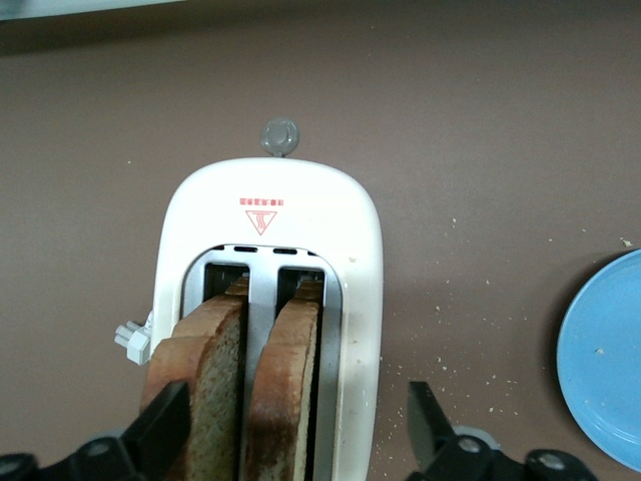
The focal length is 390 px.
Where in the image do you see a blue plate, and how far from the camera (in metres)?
(606, 372), 0.340 metres

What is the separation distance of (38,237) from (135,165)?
0.409 feet

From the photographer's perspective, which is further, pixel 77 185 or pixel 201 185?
pixel 77 185

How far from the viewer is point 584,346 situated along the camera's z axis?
0.34 m

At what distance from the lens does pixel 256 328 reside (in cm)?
21.2

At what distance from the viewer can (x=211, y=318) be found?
18.5 centimetres

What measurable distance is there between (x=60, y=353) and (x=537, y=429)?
18.28 inches

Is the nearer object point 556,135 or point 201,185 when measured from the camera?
point 201,185

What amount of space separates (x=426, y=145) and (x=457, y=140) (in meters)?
0.03

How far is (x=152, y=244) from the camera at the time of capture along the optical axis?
1.247 ft

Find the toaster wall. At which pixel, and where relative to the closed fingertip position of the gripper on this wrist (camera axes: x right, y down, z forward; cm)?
[364, 302], offset (3.2, -3.2, 4.1)

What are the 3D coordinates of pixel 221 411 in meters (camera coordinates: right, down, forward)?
(-0.046, 0.075, 0.175)

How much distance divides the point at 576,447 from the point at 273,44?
46.9 cm

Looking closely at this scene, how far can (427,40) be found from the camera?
364mm

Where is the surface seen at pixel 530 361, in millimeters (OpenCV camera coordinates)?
(189, 106, 353)

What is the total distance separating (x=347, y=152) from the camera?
368 mm

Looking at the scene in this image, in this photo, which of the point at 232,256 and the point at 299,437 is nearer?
the point at 299,437

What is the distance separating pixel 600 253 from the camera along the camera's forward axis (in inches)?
13.77

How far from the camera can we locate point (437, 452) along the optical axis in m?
0.11
